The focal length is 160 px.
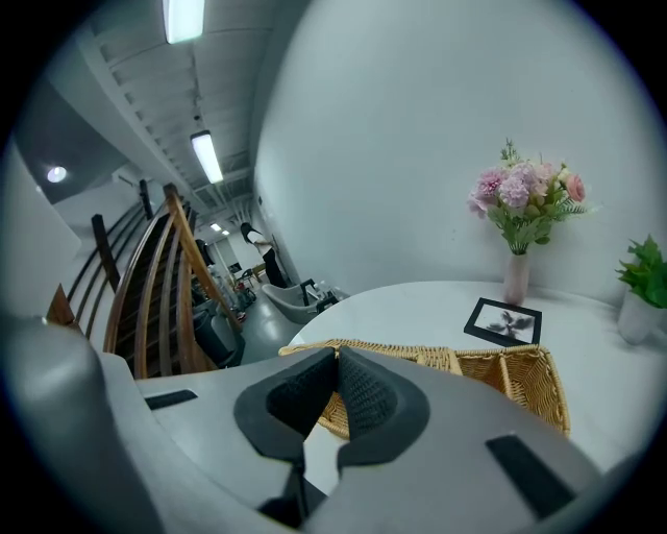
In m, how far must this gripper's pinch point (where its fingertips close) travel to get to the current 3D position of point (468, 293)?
0.445

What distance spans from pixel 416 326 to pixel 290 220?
170.0cm

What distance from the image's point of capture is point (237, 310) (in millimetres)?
2854

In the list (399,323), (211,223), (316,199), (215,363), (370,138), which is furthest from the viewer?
(211,223)

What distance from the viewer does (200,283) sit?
6.374ft

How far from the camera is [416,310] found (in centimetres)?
39.8

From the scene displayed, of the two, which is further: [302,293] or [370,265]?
[302,293]

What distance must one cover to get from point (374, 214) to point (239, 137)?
248.6cm

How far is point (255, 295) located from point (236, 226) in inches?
84.66

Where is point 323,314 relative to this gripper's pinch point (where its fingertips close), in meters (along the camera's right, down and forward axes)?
(-0.040, 0.105, 0.450)

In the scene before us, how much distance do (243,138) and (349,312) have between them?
110.03 inches

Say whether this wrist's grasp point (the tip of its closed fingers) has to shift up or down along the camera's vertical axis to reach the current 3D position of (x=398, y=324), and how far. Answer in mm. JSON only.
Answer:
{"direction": "down", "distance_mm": 86}

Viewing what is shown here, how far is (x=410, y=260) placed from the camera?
24.23 inches

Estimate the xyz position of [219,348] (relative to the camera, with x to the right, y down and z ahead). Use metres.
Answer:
(-1.339, 0.894, 1.458)

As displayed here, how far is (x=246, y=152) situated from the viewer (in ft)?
6.818

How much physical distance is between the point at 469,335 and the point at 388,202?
0.516m

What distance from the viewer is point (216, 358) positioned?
1.402m

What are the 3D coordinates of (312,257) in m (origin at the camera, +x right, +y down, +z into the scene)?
(-0.254, -0.141, 1.629)

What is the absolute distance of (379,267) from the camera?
805 mm

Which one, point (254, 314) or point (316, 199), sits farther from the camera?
point (254, 314)

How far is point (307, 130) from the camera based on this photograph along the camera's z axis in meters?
0.729

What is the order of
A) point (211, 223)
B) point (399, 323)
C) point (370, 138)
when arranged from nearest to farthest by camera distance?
point (399, 323) → point (370, 138) → point (211, 223)

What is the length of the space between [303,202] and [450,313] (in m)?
1.224

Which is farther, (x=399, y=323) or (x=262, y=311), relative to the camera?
(x=262, y=311)

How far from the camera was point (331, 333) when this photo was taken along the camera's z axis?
0.450 meters

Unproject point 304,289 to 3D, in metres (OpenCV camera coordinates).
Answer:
(-0.284, 0.169, 1.397)

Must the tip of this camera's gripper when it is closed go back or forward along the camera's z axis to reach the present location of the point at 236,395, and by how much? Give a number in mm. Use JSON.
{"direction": "back", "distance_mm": 62}
